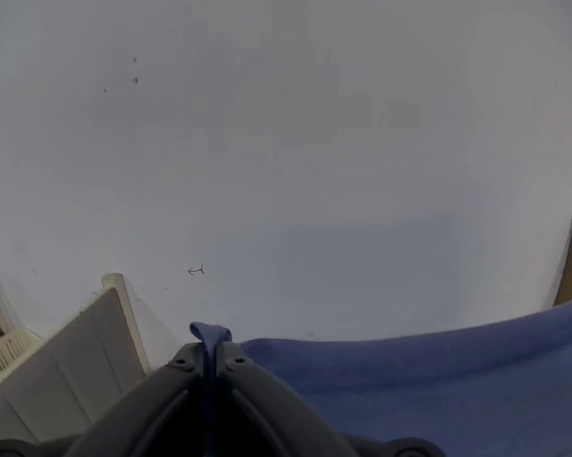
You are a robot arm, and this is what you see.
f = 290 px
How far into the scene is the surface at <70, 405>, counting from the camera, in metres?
0.476

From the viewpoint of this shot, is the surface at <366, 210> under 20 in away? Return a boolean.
False

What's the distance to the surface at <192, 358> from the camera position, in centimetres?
9.0

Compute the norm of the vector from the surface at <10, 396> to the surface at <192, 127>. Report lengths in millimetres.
762

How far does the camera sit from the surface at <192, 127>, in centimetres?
66.4

